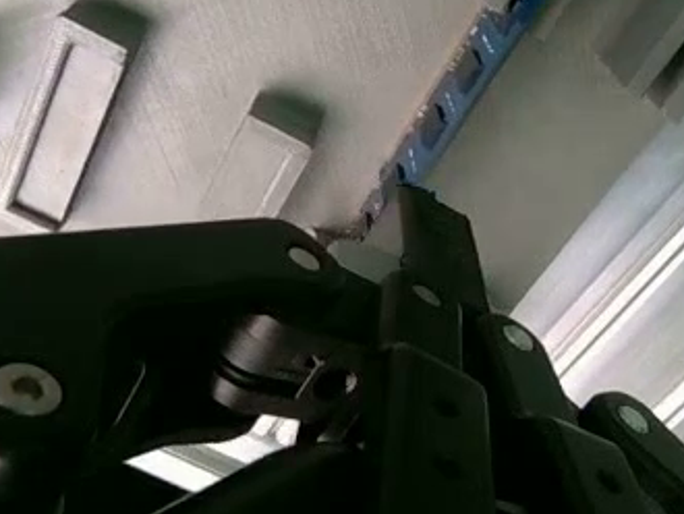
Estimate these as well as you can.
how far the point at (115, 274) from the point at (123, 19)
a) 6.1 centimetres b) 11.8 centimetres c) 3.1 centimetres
b
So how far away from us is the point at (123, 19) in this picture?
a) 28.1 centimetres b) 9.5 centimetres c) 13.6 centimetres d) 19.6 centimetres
d
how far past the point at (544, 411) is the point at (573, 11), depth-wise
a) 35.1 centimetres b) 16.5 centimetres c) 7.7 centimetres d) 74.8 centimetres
c
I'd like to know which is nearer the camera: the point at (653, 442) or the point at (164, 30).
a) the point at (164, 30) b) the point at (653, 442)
b
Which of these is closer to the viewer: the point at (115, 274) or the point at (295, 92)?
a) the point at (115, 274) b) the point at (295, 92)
a
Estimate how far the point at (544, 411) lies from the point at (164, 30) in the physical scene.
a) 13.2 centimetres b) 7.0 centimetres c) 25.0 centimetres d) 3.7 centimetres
a
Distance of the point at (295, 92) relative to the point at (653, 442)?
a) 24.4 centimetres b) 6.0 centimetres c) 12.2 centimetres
c
